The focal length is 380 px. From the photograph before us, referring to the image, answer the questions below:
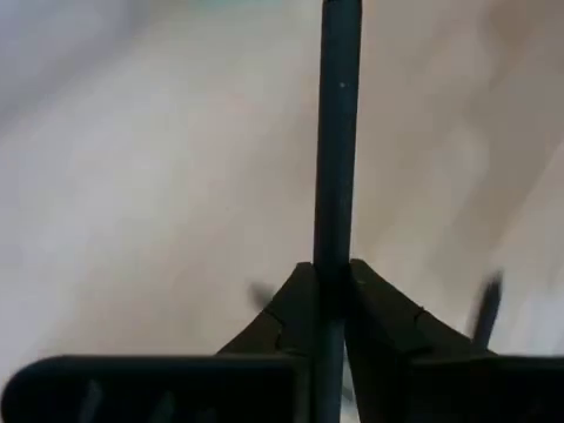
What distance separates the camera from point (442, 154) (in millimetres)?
302

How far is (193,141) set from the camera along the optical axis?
22.8 cm

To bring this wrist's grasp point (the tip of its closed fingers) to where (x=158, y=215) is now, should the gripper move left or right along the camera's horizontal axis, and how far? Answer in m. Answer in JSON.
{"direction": "left", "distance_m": 0.080}

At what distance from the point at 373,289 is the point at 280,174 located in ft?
0.55

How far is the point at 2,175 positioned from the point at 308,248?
0.17 meters

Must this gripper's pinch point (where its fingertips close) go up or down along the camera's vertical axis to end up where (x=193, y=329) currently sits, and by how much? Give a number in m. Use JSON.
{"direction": "down", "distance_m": 0.045}

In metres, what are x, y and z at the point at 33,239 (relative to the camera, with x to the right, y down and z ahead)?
(-0.123, 0.014, 0.188)

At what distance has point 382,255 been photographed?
263mm

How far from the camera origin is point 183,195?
8.67 inches

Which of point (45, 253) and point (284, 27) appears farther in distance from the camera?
point (284, 27)

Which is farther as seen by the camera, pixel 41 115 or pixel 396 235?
pixel 396 235

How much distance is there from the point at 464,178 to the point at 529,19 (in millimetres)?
207

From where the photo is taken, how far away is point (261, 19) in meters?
0.26

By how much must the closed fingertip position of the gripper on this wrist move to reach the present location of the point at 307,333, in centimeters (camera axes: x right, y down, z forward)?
(-0.7, 0.1, -4.3)

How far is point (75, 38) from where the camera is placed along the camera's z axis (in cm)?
21.3

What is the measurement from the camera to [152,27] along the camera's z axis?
0.23 meters

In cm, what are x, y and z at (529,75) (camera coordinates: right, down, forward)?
(23.8, -13.1, 36.2)

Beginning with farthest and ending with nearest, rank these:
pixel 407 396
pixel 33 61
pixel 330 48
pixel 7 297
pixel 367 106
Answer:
1. pixel 367 106
2. pixel 33 61
3. pixel 7 297
4. pixel 330 48
5. pixel 407 396

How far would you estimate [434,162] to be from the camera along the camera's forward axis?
29.7 centimetres

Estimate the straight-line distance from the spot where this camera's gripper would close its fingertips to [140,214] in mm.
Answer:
135

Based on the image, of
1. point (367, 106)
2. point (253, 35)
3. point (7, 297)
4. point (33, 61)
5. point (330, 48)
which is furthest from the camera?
point (367, 106)

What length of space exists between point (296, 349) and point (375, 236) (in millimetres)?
214

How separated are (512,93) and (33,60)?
376 mm

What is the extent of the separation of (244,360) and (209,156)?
20.4cm

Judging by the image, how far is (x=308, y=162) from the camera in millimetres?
255

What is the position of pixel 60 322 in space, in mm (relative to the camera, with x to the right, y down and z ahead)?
(-109, 55, 186)

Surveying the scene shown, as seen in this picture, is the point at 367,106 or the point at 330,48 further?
the point at 367,106
